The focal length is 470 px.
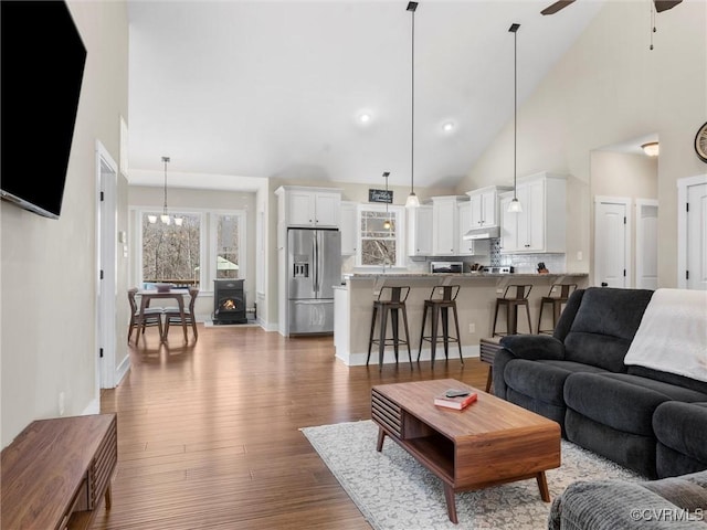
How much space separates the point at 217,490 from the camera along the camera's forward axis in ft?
7.87

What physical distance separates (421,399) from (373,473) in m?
0.48

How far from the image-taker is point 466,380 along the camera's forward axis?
15.4 feet

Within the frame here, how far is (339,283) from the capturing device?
25.9 feet

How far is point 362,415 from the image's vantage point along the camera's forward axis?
3594mm

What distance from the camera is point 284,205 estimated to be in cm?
775

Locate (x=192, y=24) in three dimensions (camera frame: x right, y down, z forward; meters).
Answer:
(-1.75, -2.61, 5.11)

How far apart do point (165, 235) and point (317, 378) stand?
20.6 feet

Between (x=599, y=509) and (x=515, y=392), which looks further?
(x=515, y=392)

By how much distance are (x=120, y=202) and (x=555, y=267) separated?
5.76 m

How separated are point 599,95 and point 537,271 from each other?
2.52 m

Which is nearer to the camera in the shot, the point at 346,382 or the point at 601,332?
the point at 601,332

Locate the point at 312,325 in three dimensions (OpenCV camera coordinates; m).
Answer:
(-0.67, 0.98, 7.64)

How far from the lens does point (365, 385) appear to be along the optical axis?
447 centimetres

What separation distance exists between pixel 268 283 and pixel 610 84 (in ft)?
19.4

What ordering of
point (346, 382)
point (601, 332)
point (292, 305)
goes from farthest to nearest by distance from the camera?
point (292, 305) → point (346, 382) → point (601, 332)

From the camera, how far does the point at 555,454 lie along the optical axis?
225 centimetres

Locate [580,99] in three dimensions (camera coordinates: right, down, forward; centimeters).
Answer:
(314, -228, 650)

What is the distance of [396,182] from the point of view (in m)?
8.79

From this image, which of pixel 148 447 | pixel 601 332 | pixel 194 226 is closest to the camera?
pixel 148 447

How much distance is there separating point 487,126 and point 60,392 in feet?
23.3

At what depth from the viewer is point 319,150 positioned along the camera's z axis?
302 inches

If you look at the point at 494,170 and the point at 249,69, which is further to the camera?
the point at 494,170
